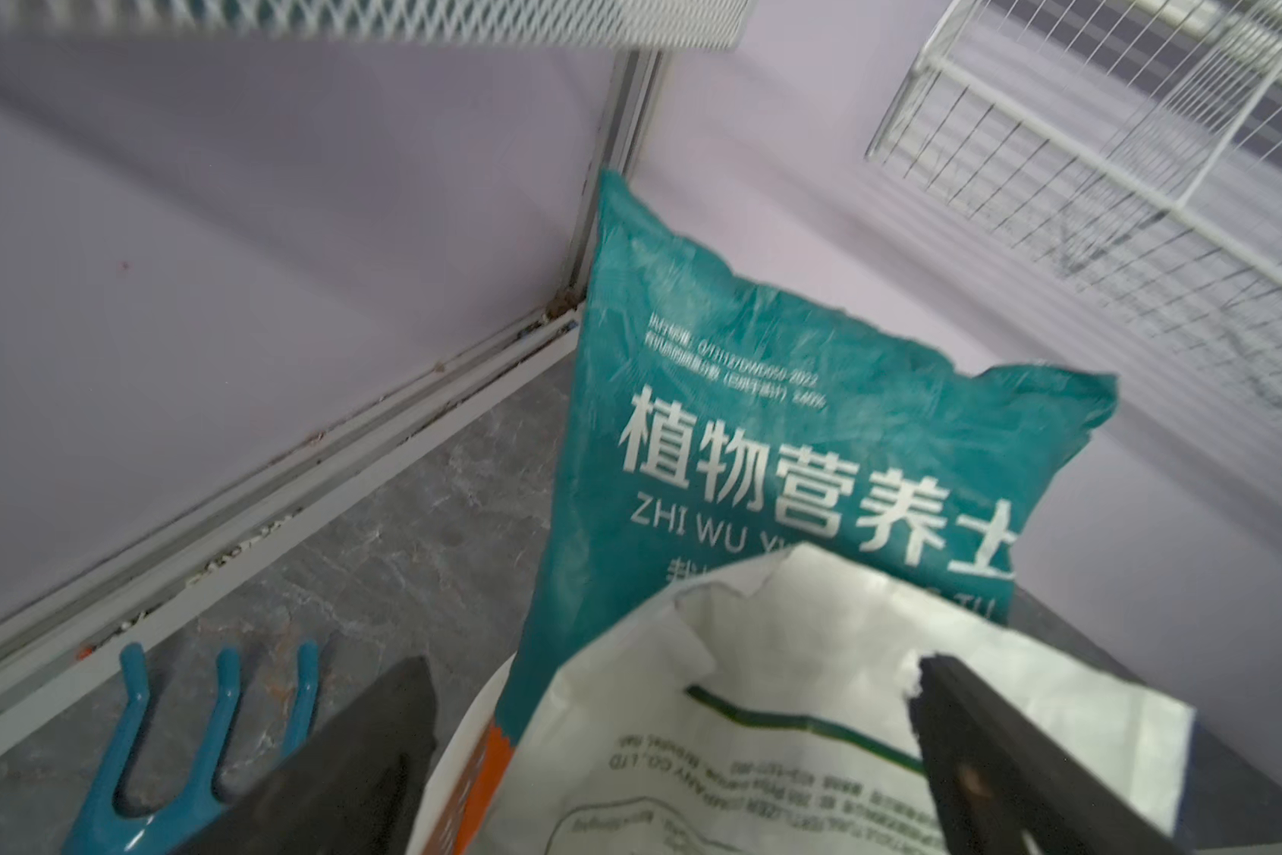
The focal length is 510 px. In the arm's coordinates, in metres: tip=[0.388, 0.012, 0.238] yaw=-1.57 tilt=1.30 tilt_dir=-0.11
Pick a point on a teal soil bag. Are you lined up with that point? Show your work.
Teal soil bag: at (765, 426)
Where the gripper would land, going straight down: (490, 854)
Gap right in the picture ≈ 0.043 m
Gap up in the picture ≈ 0.089 m
Picture right, in the arm's axes = (cos(yaw), sin(yaw)) = (cos(-1.57), sin(-1.57)) = (0.001, -1.000)
Picture up, in the arm's axes = (-sin(yaw), cos(yaw)) = (1.000, 0.001)
Move = gap right · picture right + gap up · picture up = 0.043 · (0.001, -1.000) + 0.089 · (1.000, 0.001) = (0.089, -0.043) m
Target = tip + move = (0.388, 0.012) + (0.089, -0.043) = (0.477, -0.031) m
Length of the move = √(0.089² + (-0.043)²) = 0.099 m
Lined up (within 0.02 m)? 0.099 ≥ 0.02, so no
